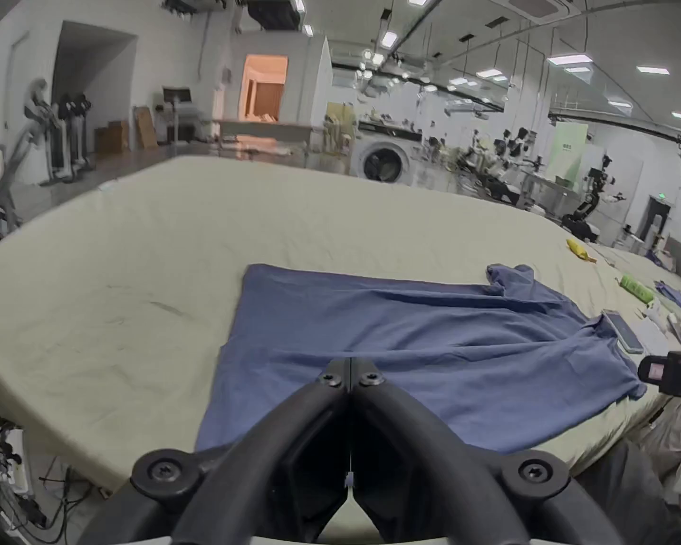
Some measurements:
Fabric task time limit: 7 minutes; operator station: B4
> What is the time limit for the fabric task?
The time limit for the fabric task is 7 minutes.
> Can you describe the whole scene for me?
A dark gripper points over a table covered in a cream cloth, with a large piece of blue fabric lying in front of it. A phone, a green item and a yellow item are near the right side of the table. Behind it is a big, brightly lit room with a white front-loading machine and lots of equipment.
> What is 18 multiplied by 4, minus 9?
It's 63
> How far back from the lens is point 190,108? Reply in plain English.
The z-distance from the camera to point 190,108 is 4.75 meters.
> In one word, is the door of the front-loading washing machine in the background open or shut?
Shut
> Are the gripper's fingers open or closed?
Closed, with tips together
